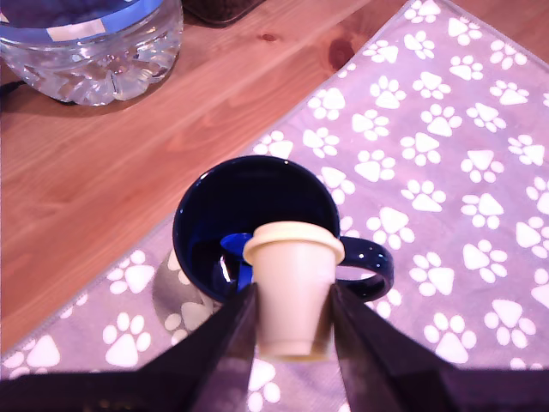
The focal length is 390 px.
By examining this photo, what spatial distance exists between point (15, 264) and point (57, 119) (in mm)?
127

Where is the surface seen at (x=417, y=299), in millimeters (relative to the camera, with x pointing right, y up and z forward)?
(97, -63, 264)

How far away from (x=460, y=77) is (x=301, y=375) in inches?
11.31

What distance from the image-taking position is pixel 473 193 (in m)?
0.299

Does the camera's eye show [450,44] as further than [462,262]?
Yes

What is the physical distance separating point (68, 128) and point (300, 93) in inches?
7.79

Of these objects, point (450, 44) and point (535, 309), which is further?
point (450, 44)

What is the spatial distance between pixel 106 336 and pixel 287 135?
198 mm

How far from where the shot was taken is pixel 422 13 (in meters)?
0.387

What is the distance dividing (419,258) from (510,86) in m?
0.193

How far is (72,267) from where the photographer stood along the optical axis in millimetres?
272

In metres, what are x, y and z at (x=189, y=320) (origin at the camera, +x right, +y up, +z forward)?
(-0.055, -0.075, 0.257)

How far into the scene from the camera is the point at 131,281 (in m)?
0.268

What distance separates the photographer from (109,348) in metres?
0.249

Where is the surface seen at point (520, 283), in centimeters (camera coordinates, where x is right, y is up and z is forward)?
(17.0, -5.3, 27.0)

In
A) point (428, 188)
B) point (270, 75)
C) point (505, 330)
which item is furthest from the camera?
point (270, 75)

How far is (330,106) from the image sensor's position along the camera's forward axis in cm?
33.5

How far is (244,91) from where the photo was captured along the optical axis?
1.130 ft

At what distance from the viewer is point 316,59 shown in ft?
1.187

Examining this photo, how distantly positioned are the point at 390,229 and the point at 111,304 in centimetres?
20.1

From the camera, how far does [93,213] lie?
291mm

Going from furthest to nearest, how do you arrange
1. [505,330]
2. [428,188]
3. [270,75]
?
[270,75]
[428,188]
[505,330]

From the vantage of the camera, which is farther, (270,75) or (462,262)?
(270,75)
